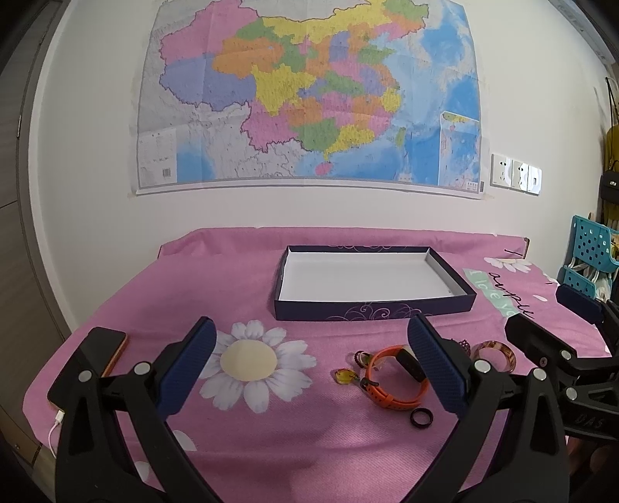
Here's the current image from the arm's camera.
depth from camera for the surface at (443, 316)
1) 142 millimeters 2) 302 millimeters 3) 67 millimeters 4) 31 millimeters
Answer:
2
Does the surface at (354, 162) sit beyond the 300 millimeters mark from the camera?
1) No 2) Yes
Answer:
2
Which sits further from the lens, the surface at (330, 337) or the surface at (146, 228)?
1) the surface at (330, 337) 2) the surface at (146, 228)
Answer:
2
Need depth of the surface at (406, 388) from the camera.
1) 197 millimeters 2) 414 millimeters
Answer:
1
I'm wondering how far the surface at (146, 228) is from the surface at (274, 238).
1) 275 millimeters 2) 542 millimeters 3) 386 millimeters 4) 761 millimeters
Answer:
3
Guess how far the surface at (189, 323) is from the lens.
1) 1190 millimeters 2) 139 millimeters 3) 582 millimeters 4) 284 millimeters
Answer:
4
